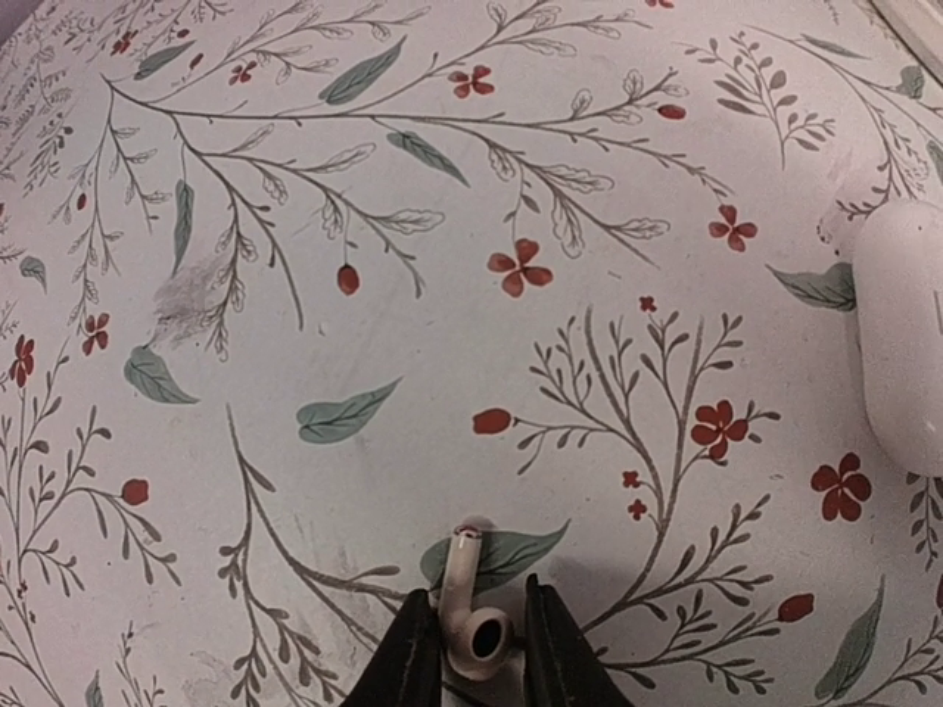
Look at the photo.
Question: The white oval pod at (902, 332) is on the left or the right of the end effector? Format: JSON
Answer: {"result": "right"}

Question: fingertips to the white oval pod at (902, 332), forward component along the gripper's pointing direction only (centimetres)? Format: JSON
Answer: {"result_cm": 1}

